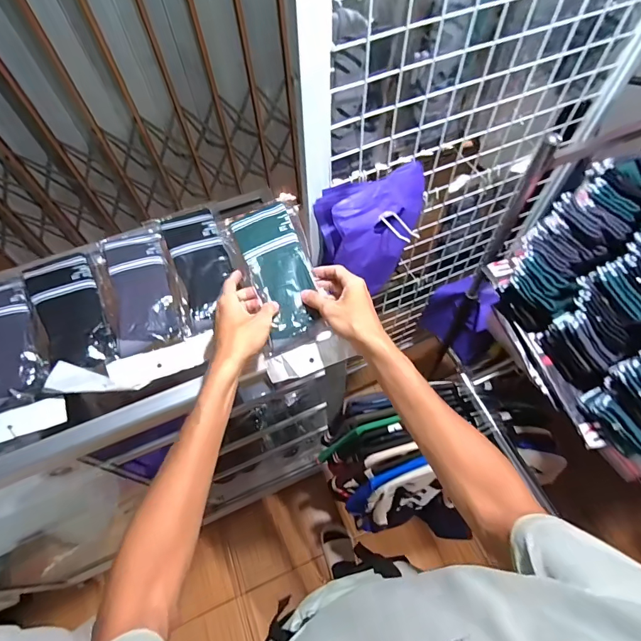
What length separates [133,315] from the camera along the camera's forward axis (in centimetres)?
61.1

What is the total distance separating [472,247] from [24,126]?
1590mm

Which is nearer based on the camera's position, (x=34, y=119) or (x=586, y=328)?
(x=586, y=328)

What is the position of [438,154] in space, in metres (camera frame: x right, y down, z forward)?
(0.201, -0.284, 0.676)

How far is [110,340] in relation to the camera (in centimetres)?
59.6

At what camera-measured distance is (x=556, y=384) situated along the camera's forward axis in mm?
528

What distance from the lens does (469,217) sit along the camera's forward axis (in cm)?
89.6

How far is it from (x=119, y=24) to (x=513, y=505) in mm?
1692

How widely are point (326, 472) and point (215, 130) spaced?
58.23 inches

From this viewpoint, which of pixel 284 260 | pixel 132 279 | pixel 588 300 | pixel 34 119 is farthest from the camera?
pixel 34 119

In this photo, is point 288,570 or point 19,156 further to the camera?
point 19,156

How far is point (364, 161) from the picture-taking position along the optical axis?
0.65 metres

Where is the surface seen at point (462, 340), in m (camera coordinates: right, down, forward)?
(0.420, 0.060, 1.168)

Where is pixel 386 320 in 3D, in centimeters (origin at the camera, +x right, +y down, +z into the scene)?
(18.7, -0.1, 111.5)

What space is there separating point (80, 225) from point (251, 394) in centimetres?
130.0

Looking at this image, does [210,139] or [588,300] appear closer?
[588,300]

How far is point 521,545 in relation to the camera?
355 millimetres

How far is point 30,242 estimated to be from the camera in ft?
5.86

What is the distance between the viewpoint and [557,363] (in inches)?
21.06

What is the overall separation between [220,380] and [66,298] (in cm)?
35.3

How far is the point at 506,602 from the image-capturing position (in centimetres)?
30.0

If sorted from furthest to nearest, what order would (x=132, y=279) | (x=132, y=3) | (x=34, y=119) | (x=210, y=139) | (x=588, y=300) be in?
1. (x=210, y=139)
2. (x=34, y=119)
3. (x=132, y=3)
4. (x=132, y=279)
5. (x=588, y=300)

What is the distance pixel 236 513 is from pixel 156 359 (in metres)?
1.02
